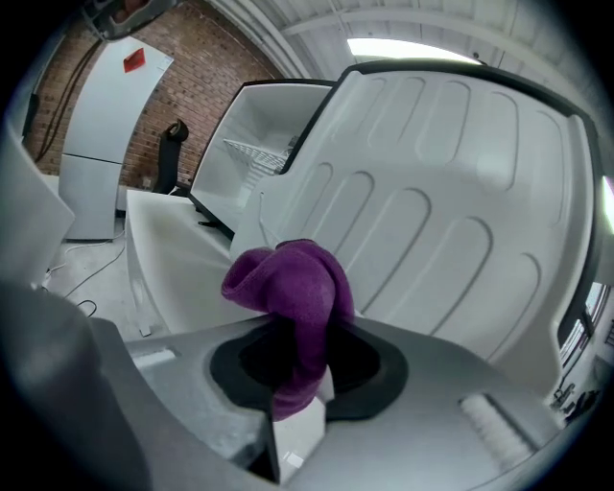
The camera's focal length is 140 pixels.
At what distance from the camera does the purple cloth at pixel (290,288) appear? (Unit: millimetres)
95
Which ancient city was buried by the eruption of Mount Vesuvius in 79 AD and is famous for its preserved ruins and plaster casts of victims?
That city was Pompeii.
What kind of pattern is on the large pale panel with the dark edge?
It has rows of long, rounded ridges moulded into it.
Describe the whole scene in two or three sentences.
A gripper is holding a soft purple cloth in front of a large, pale panel with rounded ridges and a dark edge. Behind it are an open white compartment with a wire rack and a tall, light-coloured fridge-like unit against a brick wall. The white ceiling has bright lights.
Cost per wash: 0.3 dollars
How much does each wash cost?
Each wash costs 0.3 dollars.
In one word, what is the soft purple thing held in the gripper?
Cloth
